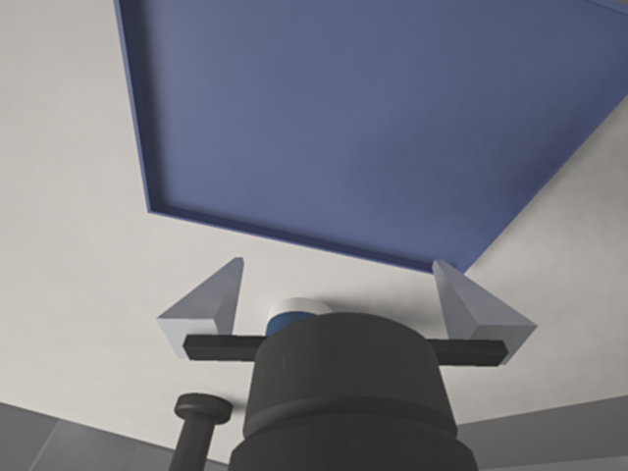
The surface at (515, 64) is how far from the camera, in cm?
14.7
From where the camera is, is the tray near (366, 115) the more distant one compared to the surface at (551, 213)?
No.
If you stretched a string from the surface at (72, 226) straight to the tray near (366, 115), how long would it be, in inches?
9.5
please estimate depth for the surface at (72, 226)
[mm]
243
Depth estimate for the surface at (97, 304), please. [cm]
31.8
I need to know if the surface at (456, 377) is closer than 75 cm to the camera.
Yes.
